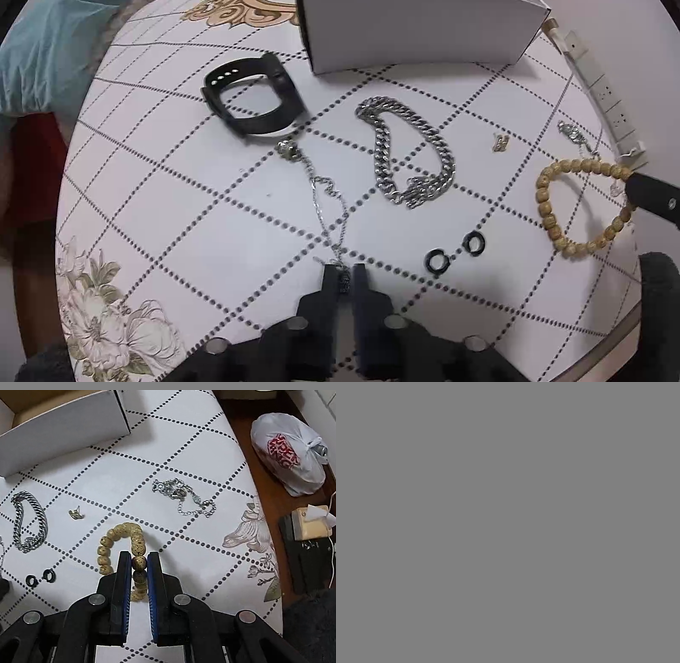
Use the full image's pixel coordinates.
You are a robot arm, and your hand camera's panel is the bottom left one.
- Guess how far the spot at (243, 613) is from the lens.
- It's 7.8 centimetres away.
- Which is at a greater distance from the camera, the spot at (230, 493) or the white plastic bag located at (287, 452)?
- The more distant is the white plastic bag located at (287, 452).
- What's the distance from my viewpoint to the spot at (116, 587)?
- Around 9.1 centimetres.
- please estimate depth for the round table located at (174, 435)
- That's 20.6 centimetres.
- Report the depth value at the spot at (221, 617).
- I'd say 8.1 centimetres.
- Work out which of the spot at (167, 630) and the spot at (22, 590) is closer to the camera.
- I'd say the spot at (167, 630).
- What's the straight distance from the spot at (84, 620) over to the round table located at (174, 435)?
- Best guess: 19.3 centimetres.
